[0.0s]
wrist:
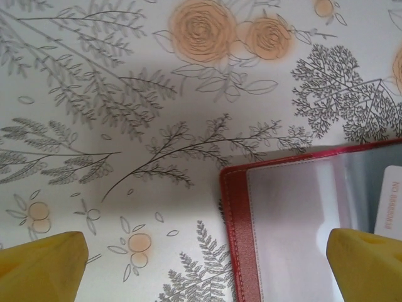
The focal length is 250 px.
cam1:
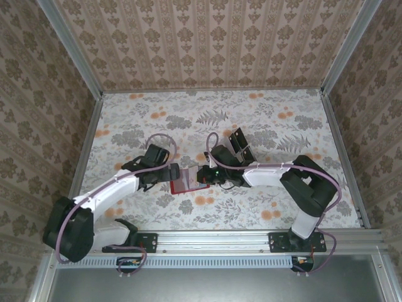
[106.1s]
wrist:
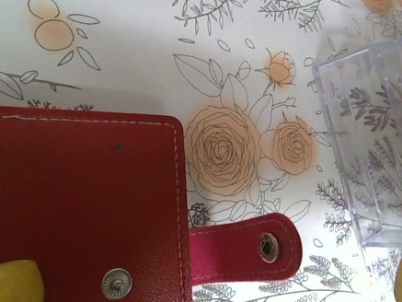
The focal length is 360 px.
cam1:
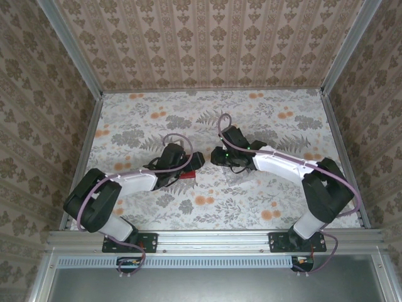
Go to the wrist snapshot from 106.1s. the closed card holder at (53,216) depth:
0.10 m.
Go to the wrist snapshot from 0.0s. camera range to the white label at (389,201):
0.13 m.
